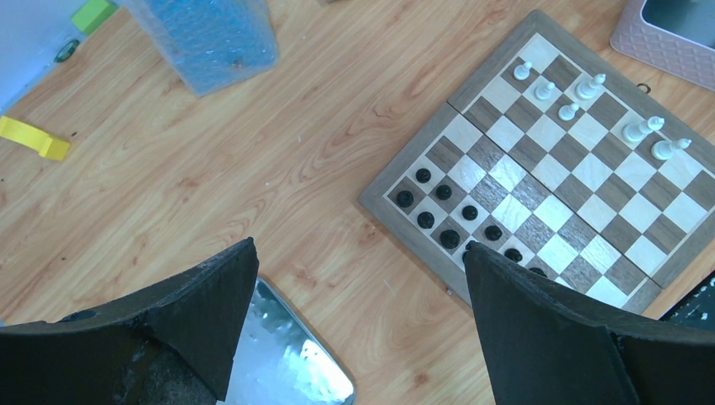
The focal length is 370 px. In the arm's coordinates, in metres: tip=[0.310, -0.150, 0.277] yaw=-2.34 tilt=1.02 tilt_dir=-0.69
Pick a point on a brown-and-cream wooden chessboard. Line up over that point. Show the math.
Brown-and-cream wooden chessboard: at (599, 210)
Spot straight below the gripper: (390, 250)
Error right in the picture ≈ 0.215 m
Error up in the picture ≈ 0.042 m
Picture right, in the arm's axes = (cos(yaw), sin(yaw)) = (cos(-2.34), sin(-2.34)) = (-0.696, -0.718)
Picture up, in the arm's axes = (-sin(yaw), cos(yaw)) = (0.718, -0.696)
Move = error right × picture right + error up × picture up = 0.215 × (-0.696, -0.718) + 0.042 × (0.718, -0.696) = (-0.119, -0.184) m
Goal = tip + move = (0.310, -0.150) + (-0.119, -0.184) = (0.191, -0.334) m
Length of the move = √((-0.119)² + (-0.184)²) = 0.219 m
Already lined up (within 0.02 m)? 0.219 ≥ 0.02, so no
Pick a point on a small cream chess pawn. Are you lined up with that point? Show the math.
Small cream chess pawn: at (663, 149)
Spot straight below the gripper: (390, 250)
Error right in the picture ≈ 0.277 m
Error up in the picture ≈ 0.104 m
Picture right, in the arm's axes = (cos(yaw), sin(yaw)) = (cos(-2.34), sin(-2.34)) = (-0.696, -0.718)
Picture up, in the arm's axes = (-sin(yaw), cos(yaw)) = (0.718, -0.696)
Move = error right × picture right + error up × picture up = 0.277 × (-0.696, -0.718) + 0.104 × (0.718, -0.696) = (-0.118, -0.271) m
Goal = tip + move = (0.310, -0.150) + (-0.118, -0.271) = (0.192, -0.421) m
Length of the move = √((-0.118)² + (-0.271)²) = 0.296 m
Lined up (within 0.02 m)? 0.296 ≥ 0.02, so no
